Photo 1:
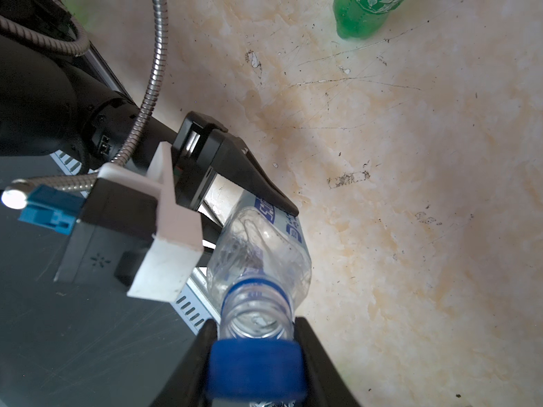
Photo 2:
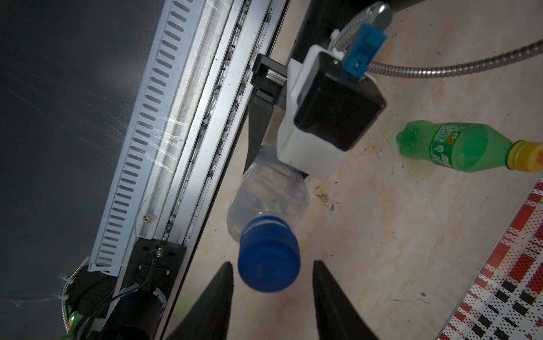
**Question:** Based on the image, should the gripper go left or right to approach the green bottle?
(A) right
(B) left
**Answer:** A

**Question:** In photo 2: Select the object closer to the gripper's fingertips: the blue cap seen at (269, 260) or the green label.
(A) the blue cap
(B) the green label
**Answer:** A

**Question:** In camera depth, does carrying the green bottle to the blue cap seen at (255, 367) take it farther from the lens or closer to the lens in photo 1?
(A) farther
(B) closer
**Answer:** B

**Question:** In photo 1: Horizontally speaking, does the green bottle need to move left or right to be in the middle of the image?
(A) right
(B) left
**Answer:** B

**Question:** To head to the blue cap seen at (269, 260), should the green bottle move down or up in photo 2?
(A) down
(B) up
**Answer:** A

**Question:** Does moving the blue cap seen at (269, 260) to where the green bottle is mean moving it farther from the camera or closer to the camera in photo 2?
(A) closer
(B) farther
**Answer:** B

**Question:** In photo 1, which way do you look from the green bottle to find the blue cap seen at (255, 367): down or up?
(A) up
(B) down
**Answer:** B

